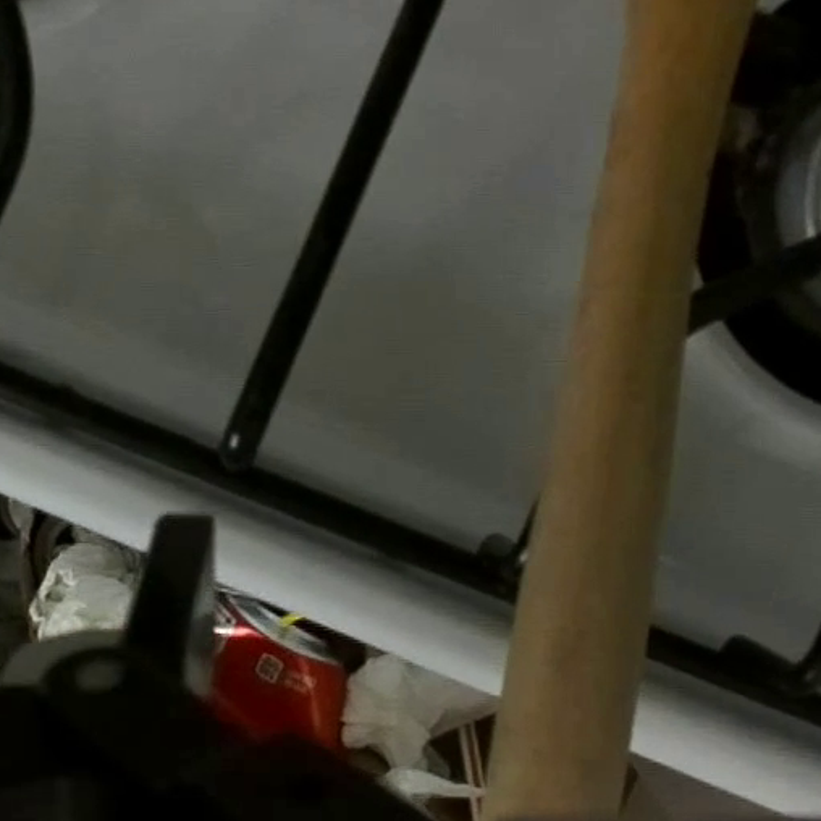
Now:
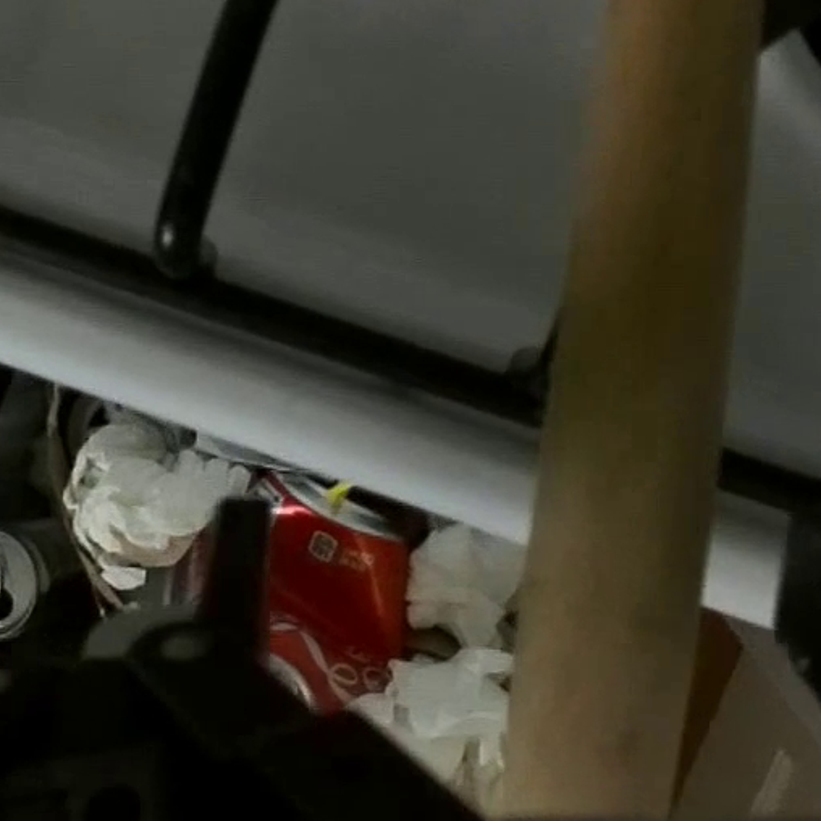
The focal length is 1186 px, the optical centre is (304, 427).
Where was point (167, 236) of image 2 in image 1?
[233, 441]
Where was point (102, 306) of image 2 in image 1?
[159, 481]
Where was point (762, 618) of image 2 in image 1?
[670, 759]
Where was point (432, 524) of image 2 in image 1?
[369, 653]
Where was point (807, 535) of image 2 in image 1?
[711, 696]
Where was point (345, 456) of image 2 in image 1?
[345, 612]
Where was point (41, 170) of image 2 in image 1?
[110, 364]
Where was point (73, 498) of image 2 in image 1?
[39, 611]
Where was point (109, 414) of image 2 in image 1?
[76, 534]
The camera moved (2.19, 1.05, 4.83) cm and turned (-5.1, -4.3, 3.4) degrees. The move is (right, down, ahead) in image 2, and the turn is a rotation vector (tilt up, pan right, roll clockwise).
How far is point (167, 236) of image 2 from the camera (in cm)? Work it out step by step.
In image 1: (233, 441)
Lens distortion: small
Without the rotation = (233, 441) rotated by (5.1, 4.3, -3.4) degrees = (320, 337)
Shift in x = 320 - 167 = 153 px
Pixels from centre = 320 - 304 = 16 px
Depth = (focal length * move right - pixels from centre * move ahead) / shift = (1186 * 2.19 - 16 * 4.83) / 153 = (2597.34 - 77.28) / 153 = 2520.06 / 153 = 16.5 cm
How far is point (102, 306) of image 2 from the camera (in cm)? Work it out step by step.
In image 1: (159, 481)
Lens distortion: small
Without the rotation = (159, 481) rotated by (5.1, 4.3, -3.4) degrees = (249, 381)
Shift in x = 249 - 102 = 147 px
Pixels from centre = 249 - 304 = -55 px
Depth = (focal length * move right - pixels from centre * move ahead) / shift = (1186 * 2.19 - (-55) * 4.83) / 147 = (2597.34 - (-265.65)) / 147 = 2862.99 / 147 = 19.5 cm
